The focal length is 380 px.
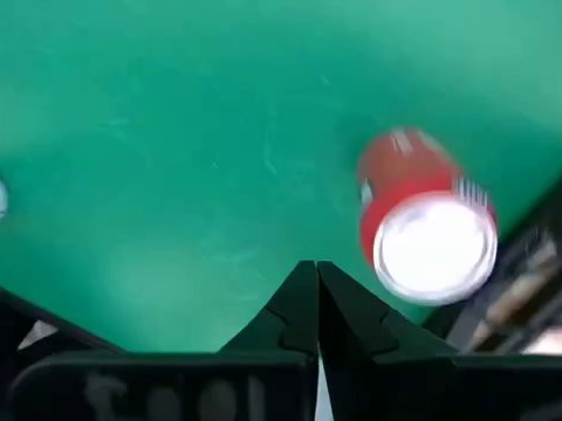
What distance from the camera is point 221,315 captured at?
36.1 cm

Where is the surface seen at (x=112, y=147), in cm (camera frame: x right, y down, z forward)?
(-13.7, -5.1, 31.0)

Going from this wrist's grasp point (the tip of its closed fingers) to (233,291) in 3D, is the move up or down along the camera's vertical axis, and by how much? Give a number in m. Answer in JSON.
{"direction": "down", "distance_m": 0.055}

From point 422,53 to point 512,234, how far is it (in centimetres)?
14.7

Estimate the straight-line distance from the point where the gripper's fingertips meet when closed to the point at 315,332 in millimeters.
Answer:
43

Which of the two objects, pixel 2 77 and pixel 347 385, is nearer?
pixel 347 385

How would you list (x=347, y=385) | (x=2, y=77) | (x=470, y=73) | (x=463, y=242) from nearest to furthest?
(x=347, y=385), (x=463, y=242), (x=470, y=73), (x=2, y=77)

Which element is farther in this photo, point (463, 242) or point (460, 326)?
point (460, 326)

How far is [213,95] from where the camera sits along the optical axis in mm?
278

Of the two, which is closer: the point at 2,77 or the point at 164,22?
the point at 164,22

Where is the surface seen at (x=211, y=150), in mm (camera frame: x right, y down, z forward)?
(-54, -47, 296)

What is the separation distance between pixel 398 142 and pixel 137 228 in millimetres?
233

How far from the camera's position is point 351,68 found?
0.834 ft

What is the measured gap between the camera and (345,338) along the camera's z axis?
2.81 inches

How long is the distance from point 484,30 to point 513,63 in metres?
0.028

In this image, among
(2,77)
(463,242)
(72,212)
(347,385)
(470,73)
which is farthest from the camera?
(72,212)

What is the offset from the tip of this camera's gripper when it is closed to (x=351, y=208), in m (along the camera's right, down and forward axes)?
(0.044, -0.020, 0.186)

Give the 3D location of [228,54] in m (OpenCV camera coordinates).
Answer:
(-0.036, -0.109, 0.264)

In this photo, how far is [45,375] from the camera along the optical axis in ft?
0.109

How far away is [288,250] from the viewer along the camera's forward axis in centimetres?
32.0

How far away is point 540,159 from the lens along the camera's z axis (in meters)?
0.256

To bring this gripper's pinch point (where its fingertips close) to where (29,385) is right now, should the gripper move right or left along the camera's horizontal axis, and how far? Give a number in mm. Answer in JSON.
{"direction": "left", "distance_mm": 33}

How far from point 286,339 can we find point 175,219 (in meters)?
0.281

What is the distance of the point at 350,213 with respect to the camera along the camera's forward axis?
297 millimetres

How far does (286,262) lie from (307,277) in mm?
236

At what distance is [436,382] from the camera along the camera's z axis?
40mm

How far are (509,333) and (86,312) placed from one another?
15.64 inches
